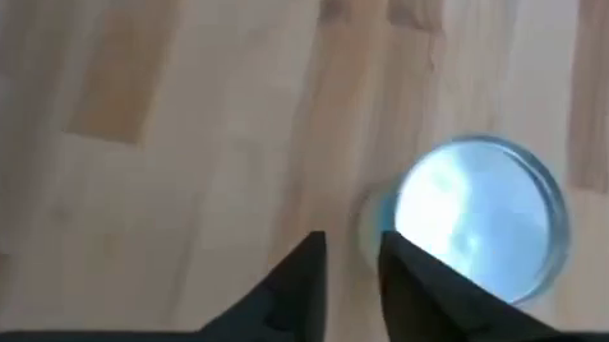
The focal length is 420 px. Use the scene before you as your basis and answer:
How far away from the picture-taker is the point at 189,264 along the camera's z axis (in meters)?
0.24

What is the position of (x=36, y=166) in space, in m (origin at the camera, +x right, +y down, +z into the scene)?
(-0.157, -0.002, 0.244)

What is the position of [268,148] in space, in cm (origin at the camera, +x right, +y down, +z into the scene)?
(-2.2, -1.3, 25.4)

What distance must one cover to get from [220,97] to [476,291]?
0.21 meters

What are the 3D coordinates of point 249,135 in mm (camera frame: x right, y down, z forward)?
(-33, -21, 255)

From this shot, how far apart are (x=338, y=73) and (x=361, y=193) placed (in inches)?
3.08

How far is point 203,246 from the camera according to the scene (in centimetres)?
24.1

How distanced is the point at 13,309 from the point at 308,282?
231 millimetres

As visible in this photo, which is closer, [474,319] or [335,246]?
[474,319]

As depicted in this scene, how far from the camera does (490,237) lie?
0.14 metres

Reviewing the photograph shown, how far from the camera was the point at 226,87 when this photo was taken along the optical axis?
260 mm

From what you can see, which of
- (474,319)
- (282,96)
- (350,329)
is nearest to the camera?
(474,319)

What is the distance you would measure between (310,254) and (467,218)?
0.266 ft

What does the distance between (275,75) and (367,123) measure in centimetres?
6.5

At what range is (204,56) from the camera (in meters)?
0.26

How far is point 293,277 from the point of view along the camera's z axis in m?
0.08

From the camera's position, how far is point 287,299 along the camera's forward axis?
68 millimetres

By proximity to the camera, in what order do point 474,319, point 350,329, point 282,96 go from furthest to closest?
point 282,96
point 350,329
point 474,319

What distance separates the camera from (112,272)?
236 millimetres

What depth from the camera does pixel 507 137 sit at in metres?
0.27

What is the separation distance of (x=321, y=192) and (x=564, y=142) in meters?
0.16

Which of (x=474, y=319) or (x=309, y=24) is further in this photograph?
(x=309, y=24)

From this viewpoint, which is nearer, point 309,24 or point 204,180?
point 204,180
